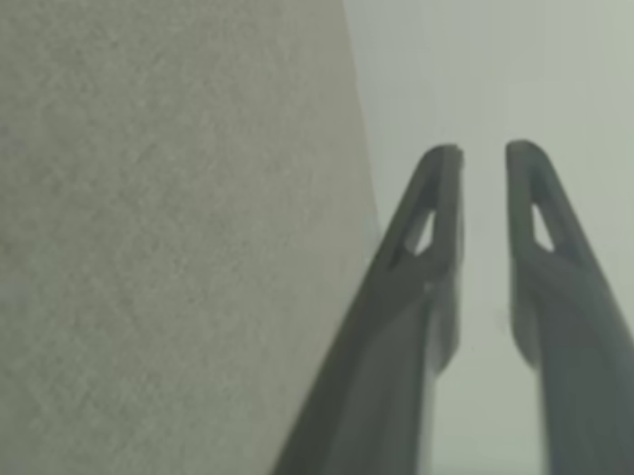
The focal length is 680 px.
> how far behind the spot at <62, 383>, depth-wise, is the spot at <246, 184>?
6.8 centimeters.
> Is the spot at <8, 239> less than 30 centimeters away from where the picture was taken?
Yes.
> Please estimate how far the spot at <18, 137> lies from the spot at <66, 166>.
1.6 centimeters.
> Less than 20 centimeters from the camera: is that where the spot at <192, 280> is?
No.
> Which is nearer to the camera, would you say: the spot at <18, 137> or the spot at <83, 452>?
The spot at <18, 137>.
